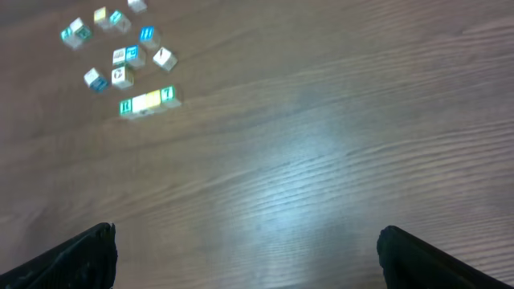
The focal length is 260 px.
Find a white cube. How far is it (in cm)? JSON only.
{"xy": [122, 80], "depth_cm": 53.0}
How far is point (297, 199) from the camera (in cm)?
41.1
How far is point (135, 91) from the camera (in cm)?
54.8
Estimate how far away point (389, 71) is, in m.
0.433
